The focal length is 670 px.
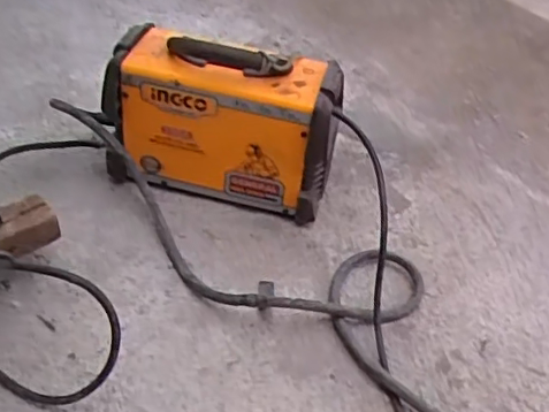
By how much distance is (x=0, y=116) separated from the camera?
1017 mm

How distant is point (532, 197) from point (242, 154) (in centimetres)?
45.9

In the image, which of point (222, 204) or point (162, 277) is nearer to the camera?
point (162, 277)

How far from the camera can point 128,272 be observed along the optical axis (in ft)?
2.67

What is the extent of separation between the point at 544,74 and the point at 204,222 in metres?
0.79

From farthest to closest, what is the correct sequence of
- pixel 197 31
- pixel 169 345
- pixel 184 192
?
pixel 197 31
pixel 184 192
pixel 169 345

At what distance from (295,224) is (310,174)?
0.241 ft

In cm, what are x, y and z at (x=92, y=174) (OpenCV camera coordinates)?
(-25.7, -4.5, 94.9)

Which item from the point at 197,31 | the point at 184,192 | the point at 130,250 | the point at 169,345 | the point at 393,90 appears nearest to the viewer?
the point at 169,345

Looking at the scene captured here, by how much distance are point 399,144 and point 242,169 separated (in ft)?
1.08

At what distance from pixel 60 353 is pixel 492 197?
64.8cm

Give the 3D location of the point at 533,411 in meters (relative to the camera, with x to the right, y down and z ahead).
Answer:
(0.274, 0.217, 0.711)

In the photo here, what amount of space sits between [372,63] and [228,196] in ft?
1.55

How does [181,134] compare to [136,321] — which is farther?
[181,134]

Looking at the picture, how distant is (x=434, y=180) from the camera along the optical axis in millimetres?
1016

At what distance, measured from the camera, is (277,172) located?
0.86 meters

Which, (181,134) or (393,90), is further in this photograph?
(393,90)

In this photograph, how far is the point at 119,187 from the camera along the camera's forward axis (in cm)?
91.7

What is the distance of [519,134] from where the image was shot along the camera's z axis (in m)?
1.16

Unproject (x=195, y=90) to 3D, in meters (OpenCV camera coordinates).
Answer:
(-0.096, -0.140, 0.813)

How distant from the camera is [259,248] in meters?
0.86

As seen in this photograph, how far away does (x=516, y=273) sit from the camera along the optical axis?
0.88 m

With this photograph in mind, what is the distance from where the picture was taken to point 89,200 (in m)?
0.91
